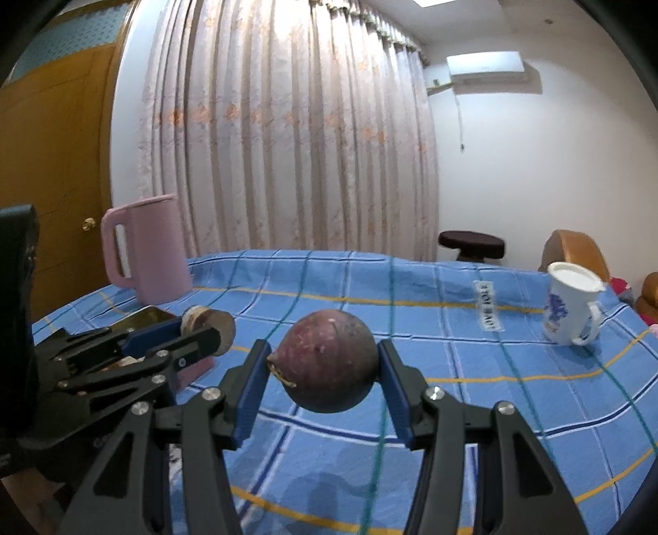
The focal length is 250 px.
**Question:** Any idea how wide the purple round fruit is? A rough figure will do.
**Answer:** roughly 2 inches

**Question:** Camera-wise, the purple round fruit or the dark stool, which is closer?
**Answer:** the purple round fruit

